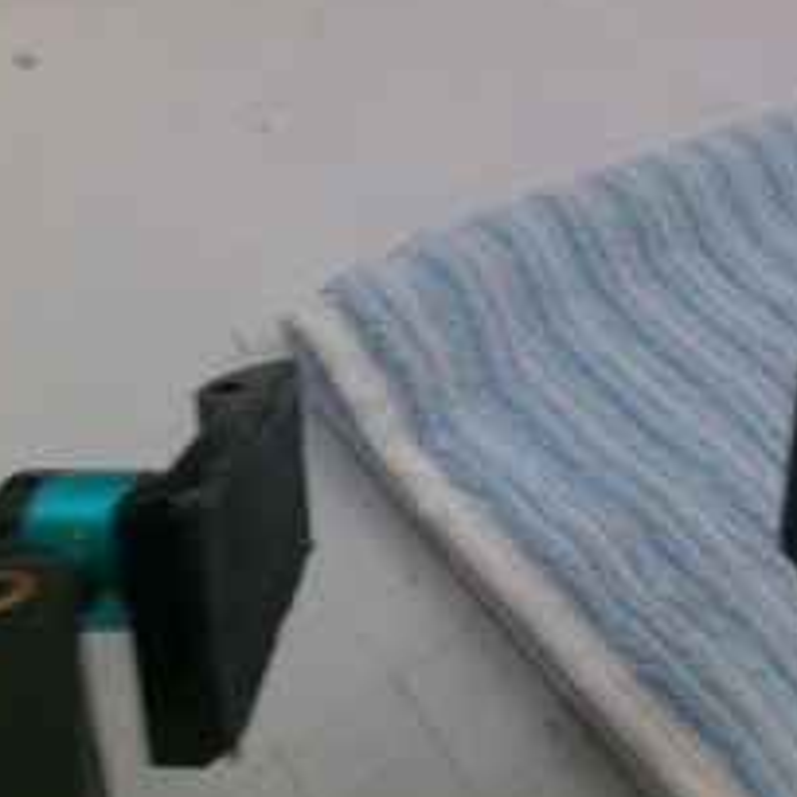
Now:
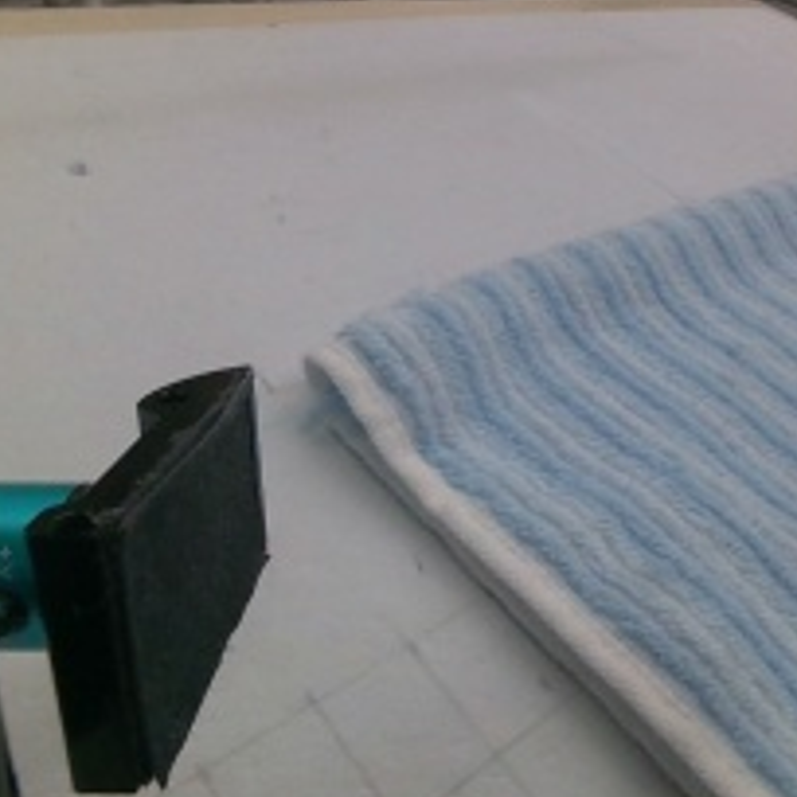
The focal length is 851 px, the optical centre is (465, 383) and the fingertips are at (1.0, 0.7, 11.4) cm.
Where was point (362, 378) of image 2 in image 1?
[350, 350]
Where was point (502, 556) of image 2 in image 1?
[508, 578]
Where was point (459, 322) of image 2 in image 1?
[466, 276]
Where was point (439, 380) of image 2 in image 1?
[441, 351]
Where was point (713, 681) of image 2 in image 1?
[747, 740]
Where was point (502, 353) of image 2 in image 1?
[516, 314]
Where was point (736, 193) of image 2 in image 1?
[791, 111]
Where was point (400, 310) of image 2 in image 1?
[398, 261]
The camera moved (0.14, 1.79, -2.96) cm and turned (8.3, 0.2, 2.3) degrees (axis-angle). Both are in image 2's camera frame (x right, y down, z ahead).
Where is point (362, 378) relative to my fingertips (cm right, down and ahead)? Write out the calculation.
In image 1: (350, 350)
Lens distortion: small
Corrected for the turn = (350, 350) rotated by (-8.3, -0.2, -2.3) degrees = (348, 478)
Parallax in y = 478 - 378 = 100 px
Pixels from centre = 478 - 383 = 95 px
Depth = (focal length * move down - pixels from centre * move ahead) / parallax = (851 * 1.79 - 95 * (-2.96)) / 100 = (1523.29 - (-281.2)) / 100 = 1804.49 / 100 = 18.0 cm
Right of the camera = (x - centre x) * depth / focal length = (362 - 465) * 18.0 / 851 = -2.2 cm
Down from the camera = (y - centre y) * depth / focal length = (378 - 383) * 18.0 / 851 = -0.1 cm
Offset = (right, down, depth) - fingertips = (-2.2, -0.1, 18.0) - (1.0, 0.7, 11.4) = (-3.2, -0.8, 6.6) cm
Would the fingertips close on that exact spot? no
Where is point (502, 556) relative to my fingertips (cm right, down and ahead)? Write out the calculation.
In image 1: (508, 578)
Lens distortion: small
Corrected for the turn = (508, 578) rotated by (-8.3, -0.2, -2.3) degrees = (518, 711)
Parallax in y = 711 - 556 = 155 px
Pixels from centre = 711 - 383 = 328 px
Depth = (focal length * move down - pixels from centre * move ahead) / parallax = (851 * 1.79 - 328 * (-2.96)) / 155 = (1523.29 - (-970.88)) / 155 = 2494.17 / 155 = 16.1 cm
Right of the camera = (x - centre x) * depth / focal length = (502 - 465) * 16.1 / 851 = 0.7 cm
Down from the camera = (y - centre y) * depth / focal length = (556 - 383) * 16.1 / 851 = 3.3 cm
Offset = (right, down, depth) - fingertips = (0.7, 3.3, 16.1) - (1.0, 0.7, 11.4) = (-0.3, 2.6, 4.7) cm
Would the fingertips close on that exact spot? no
